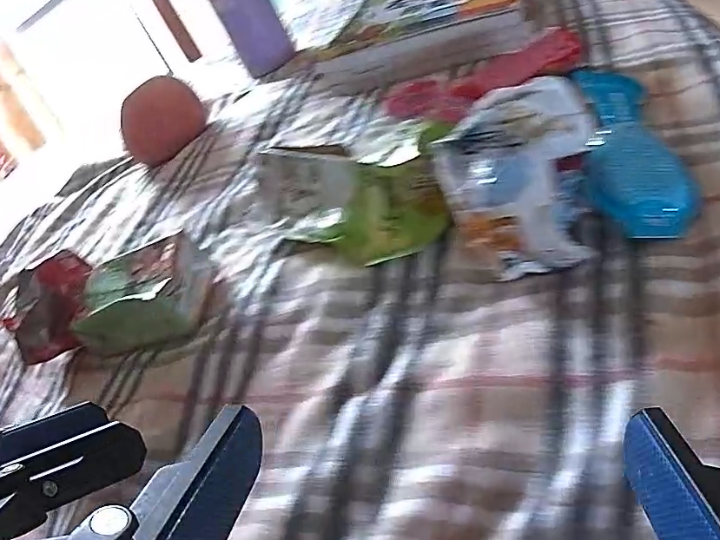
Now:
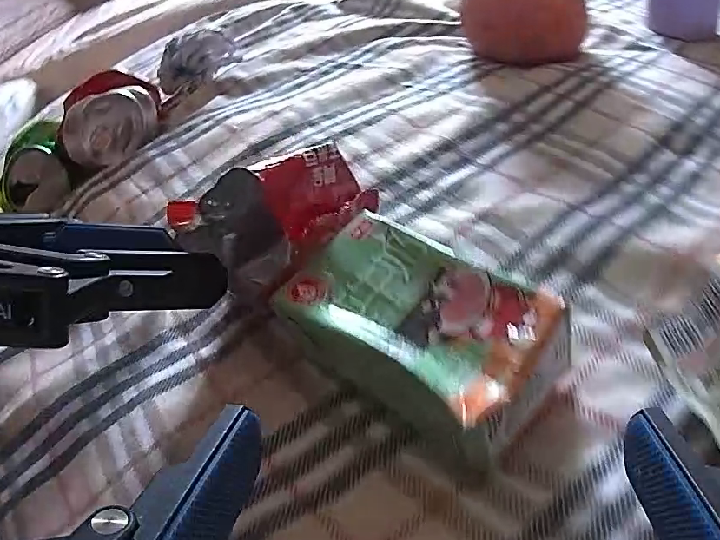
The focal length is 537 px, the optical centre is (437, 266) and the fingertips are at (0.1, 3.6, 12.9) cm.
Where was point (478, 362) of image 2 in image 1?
[159, 279]
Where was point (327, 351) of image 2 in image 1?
[107, 337]
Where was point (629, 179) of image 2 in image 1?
[239, 171]
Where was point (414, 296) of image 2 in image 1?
[126, 280]
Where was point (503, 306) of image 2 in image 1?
[160, 250]
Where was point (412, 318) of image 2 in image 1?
[127, 286]
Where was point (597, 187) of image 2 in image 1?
[222, 187]
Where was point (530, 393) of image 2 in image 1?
[193, 281]
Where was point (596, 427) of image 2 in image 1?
[235, 278]
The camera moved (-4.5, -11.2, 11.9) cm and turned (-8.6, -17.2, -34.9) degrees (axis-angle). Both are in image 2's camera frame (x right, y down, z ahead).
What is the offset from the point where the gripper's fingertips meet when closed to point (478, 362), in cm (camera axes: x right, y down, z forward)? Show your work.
In image 1: (159, 279)
Lens distortion: too large to triangulate
Depth ~ 13.3 cm
Right of the camera = (x - centre x) * depth / focal length = (478 - 437) * 13.3 / 537 = 1.0 cm
Down from the camera = (y - centre y) * depth / focal length = (362 - 266) * 13.3 / 537 = 2.4 cm
Offset = (right, down, depth) - fingertips = (1.0, 2.4, 13.3) - (0.1, 3.6, 12.9) = (0.9, -1.2, 0.4) cm
Between the fingers? maybe
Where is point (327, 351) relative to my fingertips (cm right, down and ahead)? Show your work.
In image 1: (107, 337)
Lens distortion: too large to triangulate
Depth ~ 16.0 cm
Right of the camera = (x - centre x) * depth / focal length = (327 - 437) * 16.0 / 537 = -3.3 cm
Down from the camera = (y - centre y) * depth / focal length = (351 - 266) * 16.0 / 537 = 2.5 cm
Offset = (right, down, depth) - fingertips = (-3.3, 2.5, 16.0) - (0.1, 3.6, 12.9) = (-3.4, -1.1, 3.1) cm
Between the fingers? no
